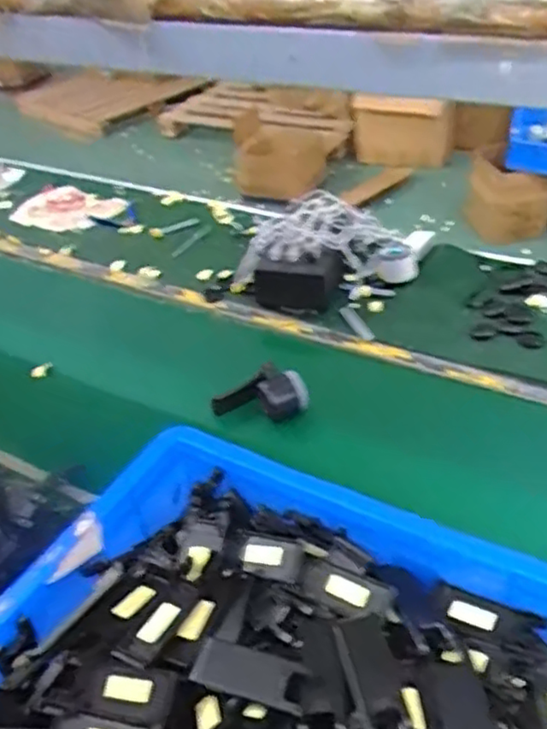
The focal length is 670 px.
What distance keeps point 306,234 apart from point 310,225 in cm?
7.6

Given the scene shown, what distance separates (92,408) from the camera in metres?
1.28

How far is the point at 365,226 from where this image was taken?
125.4 centimetres

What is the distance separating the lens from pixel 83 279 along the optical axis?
56.77 inches

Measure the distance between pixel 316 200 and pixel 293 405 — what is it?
1.445 ft

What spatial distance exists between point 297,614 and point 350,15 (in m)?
0.50

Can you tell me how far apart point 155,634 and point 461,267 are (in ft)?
2.69

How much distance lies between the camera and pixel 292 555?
2.120 ft

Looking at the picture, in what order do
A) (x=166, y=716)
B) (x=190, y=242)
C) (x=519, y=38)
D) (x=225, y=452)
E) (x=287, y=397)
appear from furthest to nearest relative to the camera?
(x=190, y=242)
(x=287, y=397)
(x=225, y=452)
(x=166, y=716)
(x=519, y=38)

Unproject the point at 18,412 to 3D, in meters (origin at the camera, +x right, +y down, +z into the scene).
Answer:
(-0.465, 0.086, 1.268)

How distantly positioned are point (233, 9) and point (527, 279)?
2.937 feet

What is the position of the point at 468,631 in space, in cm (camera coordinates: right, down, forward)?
(17.6, 23.9, 60.3)

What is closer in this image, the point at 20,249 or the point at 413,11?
the point at 413,11

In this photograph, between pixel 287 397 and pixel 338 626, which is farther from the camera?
pixel 287 397

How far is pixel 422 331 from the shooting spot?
107.9cm

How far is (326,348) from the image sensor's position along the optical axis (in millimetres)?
1123

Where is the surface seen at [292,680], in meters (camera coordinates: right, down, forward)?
(0.016, 0.256, 0.557)

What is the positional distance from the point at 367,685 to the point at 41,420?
2.930 ft

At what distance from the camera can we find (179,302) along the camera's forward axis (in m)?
1.35

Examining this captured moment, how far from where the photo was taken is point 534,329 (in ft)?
3.38

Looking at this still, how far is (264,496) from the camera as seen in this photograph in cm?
72.7

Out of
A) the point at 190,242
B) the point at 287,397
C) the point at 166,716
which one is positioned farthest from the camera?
the point at 190,242

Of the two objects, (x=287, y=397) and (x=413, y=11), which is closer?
(x=413, y=11)
